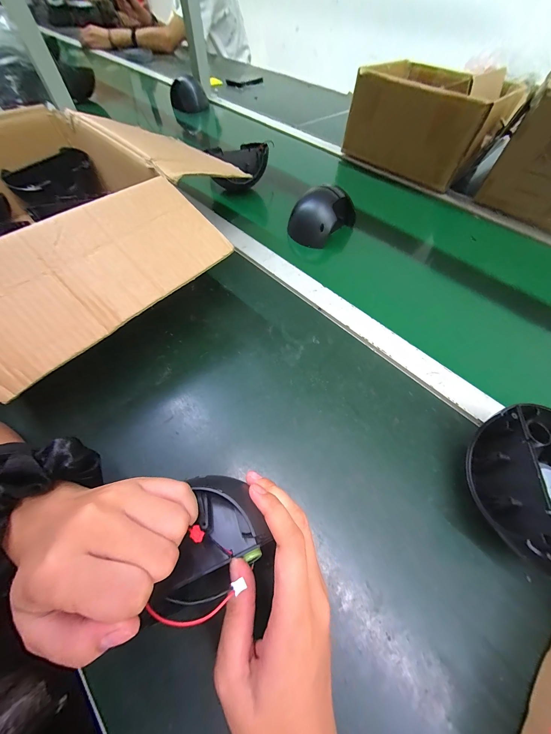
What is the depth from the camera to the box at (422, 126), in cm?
60.3
